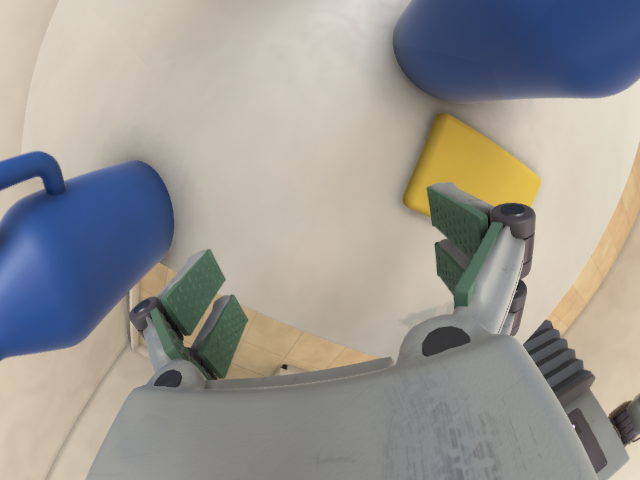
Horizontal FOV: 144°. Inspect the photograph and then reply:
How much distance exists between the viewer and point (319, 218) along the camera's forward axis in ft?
0.73

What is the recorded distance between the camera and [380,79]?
17.2cm

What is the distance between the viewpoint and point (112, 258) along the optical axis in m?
0.14

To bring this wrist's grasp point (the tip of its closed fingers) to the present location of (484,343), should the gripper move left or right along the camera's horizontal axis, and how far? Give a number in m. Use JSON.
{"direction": "right", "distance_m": 0.021}

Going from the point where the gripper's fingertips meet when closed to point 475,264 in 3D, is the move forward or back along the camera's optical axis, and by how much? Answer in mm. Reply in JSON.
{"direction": "back", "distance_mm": 77}

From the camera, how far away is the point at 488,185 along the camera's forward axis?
0.19 meters

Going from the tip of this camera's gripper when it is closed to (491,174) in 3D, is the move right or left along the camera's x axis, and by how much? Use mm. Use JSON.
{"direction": "right", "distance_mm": 150}

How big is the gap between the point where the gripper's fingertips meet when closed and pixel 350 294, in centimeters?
13.7

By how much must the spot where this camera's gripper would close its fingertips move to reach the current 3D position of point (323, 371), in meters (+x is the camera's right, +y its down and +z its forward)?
(-0.003, 0.013, -0.086)

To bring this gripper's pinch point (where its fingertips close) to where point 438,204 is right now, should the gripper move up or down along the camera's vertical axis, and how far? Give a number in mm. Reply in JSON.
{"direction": "up", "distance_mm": 27}

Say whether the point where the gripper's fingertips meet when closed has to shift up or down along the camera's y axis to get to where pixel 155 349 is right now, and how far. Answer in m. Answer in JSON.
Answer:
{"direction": "down", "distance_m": 0.022}

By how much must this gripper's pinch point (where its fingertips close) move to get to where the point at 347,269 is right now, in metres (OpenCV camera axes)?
(0.023, 0.017, 0.115)

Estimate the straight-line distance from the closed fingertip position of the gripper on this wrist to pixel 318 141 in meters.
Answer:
0.11

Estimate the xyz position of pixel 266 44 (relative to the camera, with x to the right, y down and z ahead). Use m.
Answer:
(-0.043, -0.158, 0.161)

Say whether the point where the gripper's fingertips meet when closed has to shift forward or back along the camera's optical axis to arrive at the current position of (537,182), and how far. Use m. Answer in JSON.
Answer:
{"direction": "forward", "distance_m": 0.057}

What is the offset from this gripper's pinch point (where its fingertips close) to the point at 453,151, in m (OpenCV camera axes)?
(0.107, -0.084, 0.053)

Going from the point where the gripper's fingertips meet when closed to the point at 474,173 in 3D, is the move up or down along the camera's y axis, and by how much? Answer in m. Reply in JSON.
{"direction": "up", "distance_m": 0.069}

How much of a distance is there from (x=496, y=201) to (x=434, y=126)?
9.2cm

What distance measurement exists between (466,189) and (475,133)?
5.0 cm

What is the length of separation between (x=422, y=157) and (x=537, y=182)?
0.13 metres
